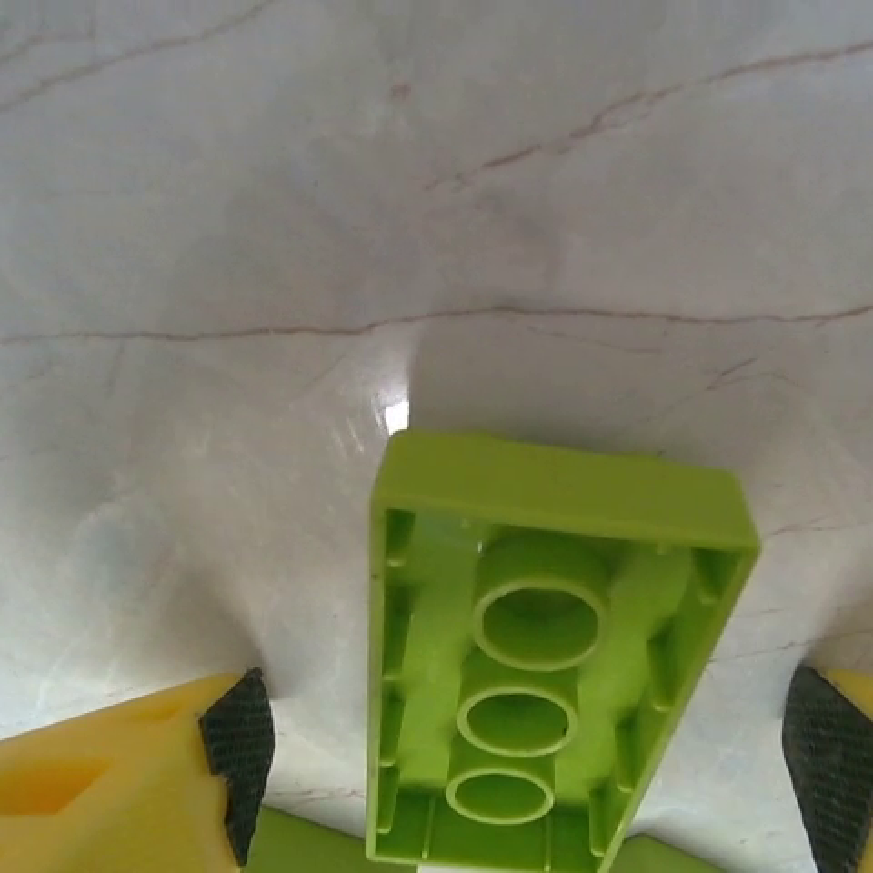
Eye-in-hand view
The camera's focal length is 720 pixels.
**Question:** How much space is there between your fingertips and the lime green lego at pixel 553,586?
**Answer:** 3.7 cm

